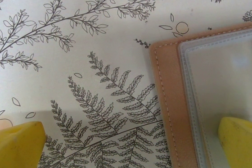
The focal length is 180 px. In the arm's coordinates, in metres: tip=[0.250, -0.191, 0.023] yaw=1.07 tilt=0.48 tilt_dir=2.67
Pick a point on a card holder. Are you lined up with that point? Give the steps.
Card holder: pixel (169, 109)
Where the gripper would land: (131, 122)
Error right in the picture ≈ 0.022 m
Error up in the picture ≈ 0.008 m
Picture right, in the arm's axes = (cos(yaw), sin(yaw)) = (cos(1.07), sin(1.07)) = (0.480, 0.877)
Picture up, in the arm's axes = (-sin(yaw), cos(yaw)) = (-0.877, 0.480)
Move = error right × picture right + error up × picture up = 0.022 × (0.480, 0.877) + 0.008 × (-0.877, 0.480) = (0.004, 0.023) m
Target = tip + move = (0.250, -0.191) + (0.004, 0.023) = (0.254, -0.168) m
Distance to move = √(0.004² + 0.023²) = 0.023 m
Lined up (within 0.02 m)? 0.023 ≥ 0.02, so no
